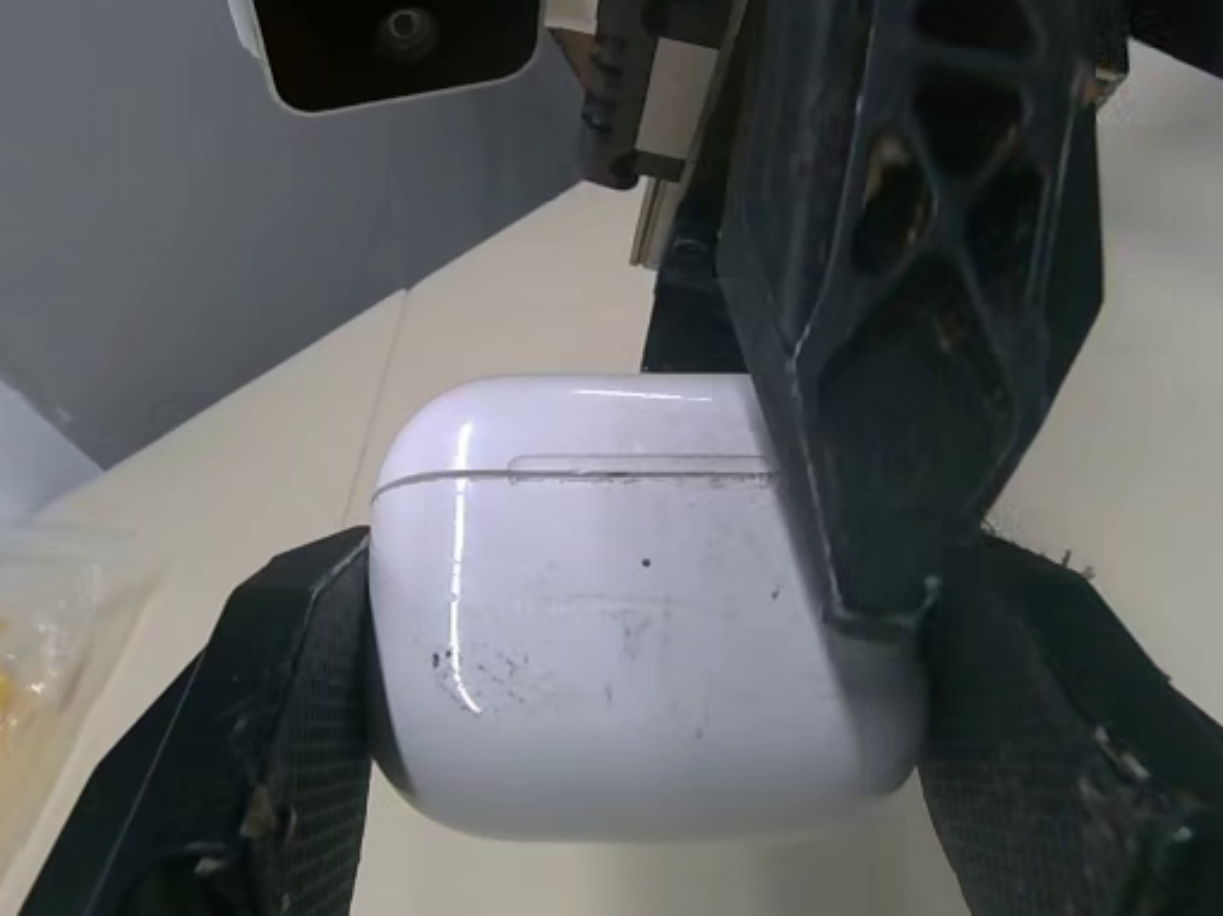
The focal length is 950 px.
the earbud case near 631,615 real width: 38 mm
